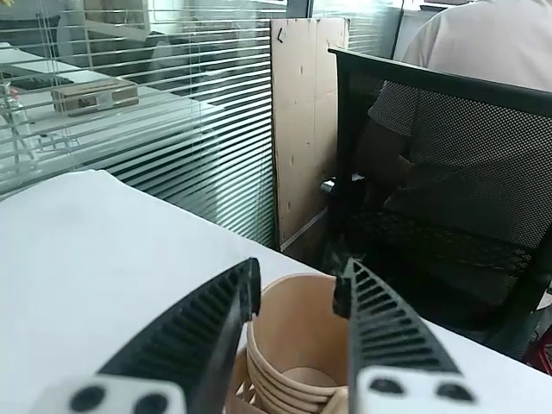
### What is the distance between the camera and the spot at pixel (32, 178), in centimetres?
71.2 cm.

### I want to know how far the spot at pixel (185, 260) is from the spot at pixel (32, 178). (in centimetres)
38.6 cm.

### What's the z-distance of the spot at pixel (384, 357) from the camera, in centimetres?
8.6 cm.

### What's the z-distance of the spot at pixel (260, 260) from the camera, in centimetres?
52.9 cm.

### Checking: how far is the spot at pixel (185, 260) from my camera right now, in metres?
0.526 m.

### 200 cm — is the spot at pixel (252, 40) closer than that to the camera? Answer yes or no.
Yes.

